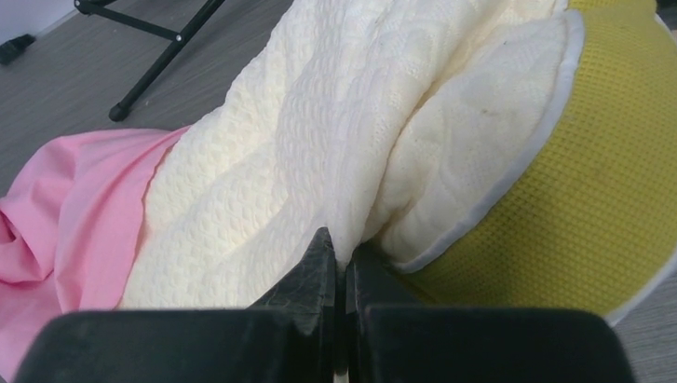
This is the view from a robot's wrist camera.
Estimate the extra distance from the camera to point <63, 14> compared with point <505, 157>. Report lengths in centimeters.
55.4 centimetres
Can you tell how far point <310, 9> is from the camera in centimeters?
29.5 centimetres
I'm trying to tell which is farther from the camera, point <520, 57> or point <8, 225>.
Point <8, 225>
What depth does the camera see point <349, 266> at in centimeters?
10.6 centimetres
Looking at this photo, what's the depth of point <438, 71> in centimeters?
11.7 centimetres
